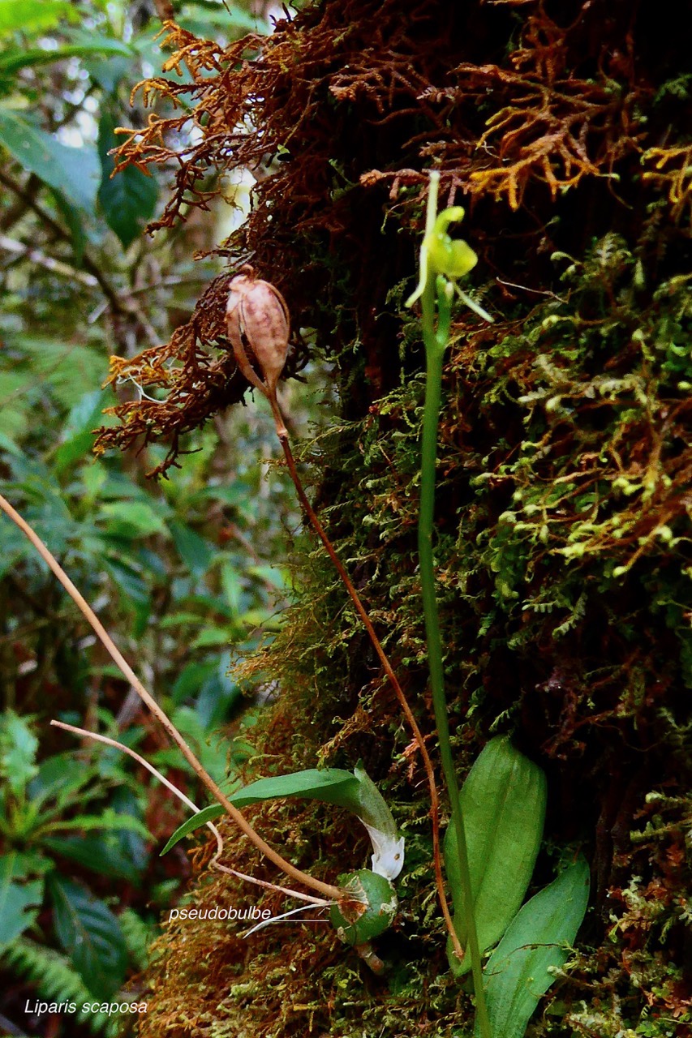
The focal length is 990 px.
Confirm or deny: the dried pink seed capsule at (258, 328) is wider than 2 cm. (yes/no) No.
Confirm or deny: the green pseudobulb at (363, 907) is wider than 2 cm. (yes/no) No.
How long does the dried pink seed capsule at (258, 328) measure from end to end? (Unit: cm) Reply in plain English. Taking its longest dimension, the dried pink seed capsule at (258, 328) measures about 1.8 cm.
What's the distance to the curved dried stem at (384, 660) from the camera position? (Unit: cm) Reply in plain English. The camera sees the curved dried stem at (384, 660) at a depth of 14.6 cm.
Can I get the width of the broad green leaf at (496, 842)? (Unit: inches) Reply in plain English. To fit around the broad green leaf at (496, 842), the fingers should spread 0.5 in.
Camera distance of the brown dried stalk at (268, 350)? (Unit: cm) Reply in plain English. From the viewpoint of this photo, the brown dried stalk at (268, 350) is 14.0 cm away.
